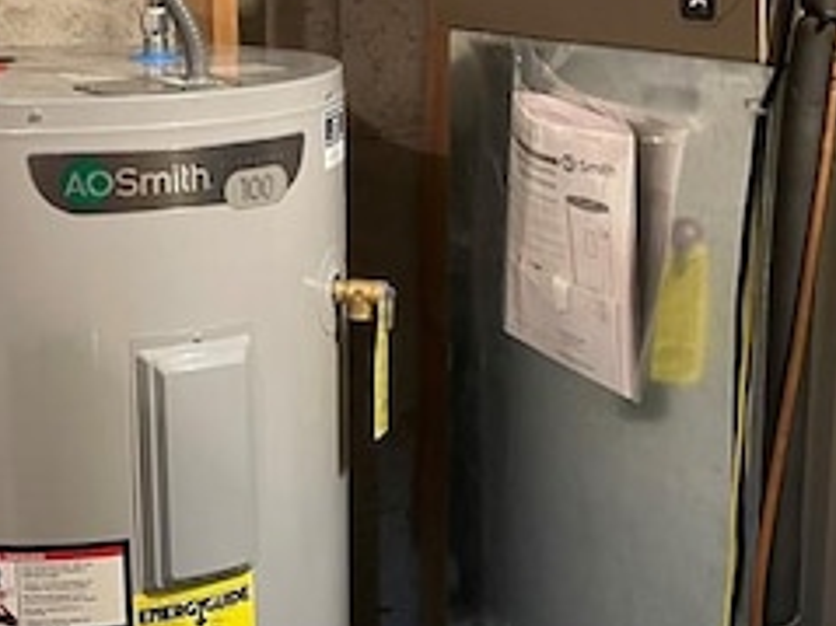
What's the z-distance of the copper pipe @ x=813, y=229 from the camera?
188 centimetres.
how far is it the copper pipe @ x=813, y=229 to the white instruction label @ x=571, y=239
28 centimetres.
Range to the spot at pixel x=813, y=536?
198 centimetres.
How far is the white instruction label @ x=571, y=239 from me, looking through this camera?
209 centimetres.
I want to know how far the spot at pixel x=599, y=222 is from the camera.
205 centimetres.
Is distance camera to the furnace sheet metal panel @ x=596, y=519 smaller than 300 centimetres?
Yes.
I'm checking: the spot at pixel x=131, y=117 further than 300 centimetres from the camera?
No.
